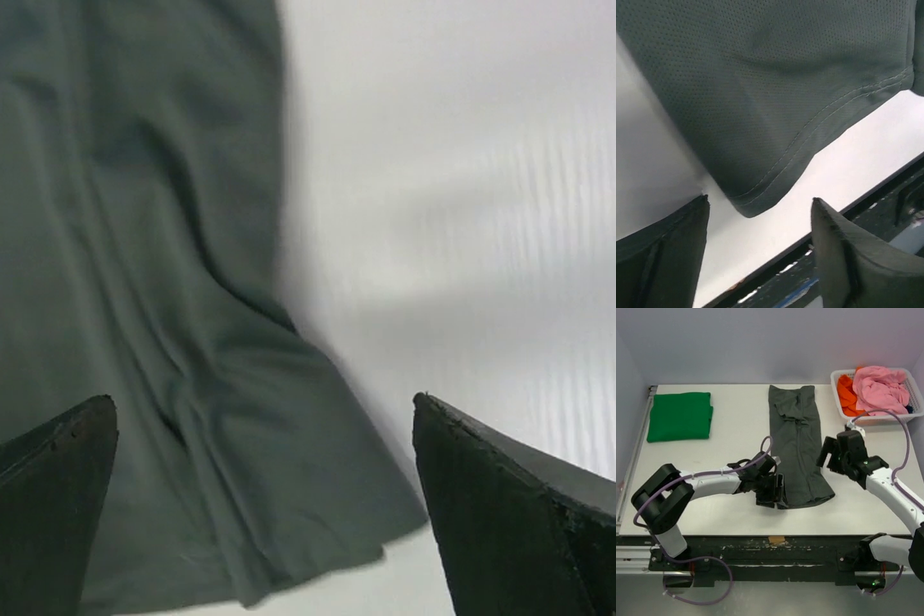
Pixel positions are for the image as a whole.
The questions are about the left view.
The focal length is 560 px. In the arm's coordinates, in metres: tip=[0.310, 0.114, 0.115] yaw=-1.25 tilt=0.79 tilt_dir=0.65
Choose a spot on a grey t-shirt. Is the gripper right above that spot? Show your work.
Grey t-shirt: at (100, 257)
Going straight down, the gripper lands at: (336, 357)
Offset right in the image ≈ -0.112 m
Offset up in the image ≈ 0.044 m
Image right, in the arm's axes = (cos(yaw), sin(yaw)) = (cos(-1.25), sin(-1.25)) = (0.315, -0.949)
Image up, in the arm's axes = (-sin(yaw), cos(yaw)) = (0.949, 0.315)
Move = offset right × image right + offset up × image up = -0.112 × (0.315, -0.949) + 0.044 × (0.949, 0.315) = (0.006, 0.120) m
Target = tip + move = (0.310, 0.114) + (0.006, 0.120) = (0.316, 0.234) m
Length of the move = √(0.006² + 0.120²) = 0.120 m
Lined up (within 0.02 m)? 0.120 ≥ 0.02, so no
